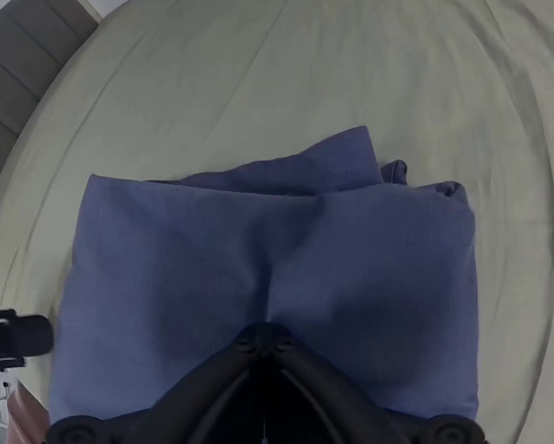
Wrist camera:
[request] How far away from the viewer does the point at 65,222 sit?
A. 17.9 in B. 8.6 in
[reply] B
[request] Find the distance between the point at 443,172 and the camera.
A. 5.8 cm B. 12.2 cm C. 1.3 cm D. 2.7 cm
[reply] B
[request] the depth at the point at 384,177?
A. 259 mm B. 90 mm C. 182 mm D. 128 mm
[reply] D
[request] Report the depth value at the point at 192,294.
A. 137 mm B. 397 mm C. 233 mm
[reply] A
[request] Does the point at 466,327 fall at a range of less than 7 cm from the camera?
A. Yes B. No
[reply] B
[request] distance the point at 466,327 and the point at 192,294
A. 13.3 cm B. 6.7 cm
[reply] A
